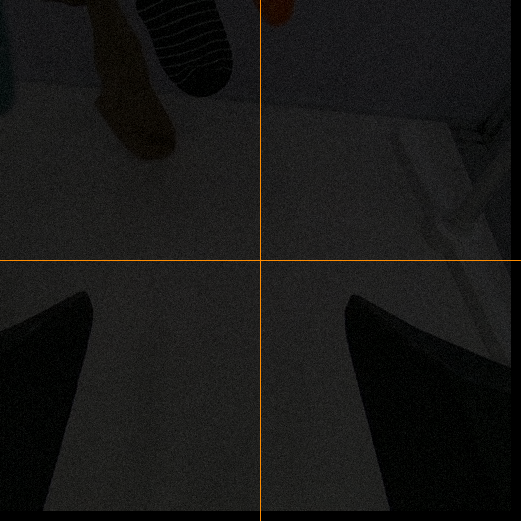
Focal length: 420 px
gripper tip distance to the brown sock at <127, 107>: 15.0 in.
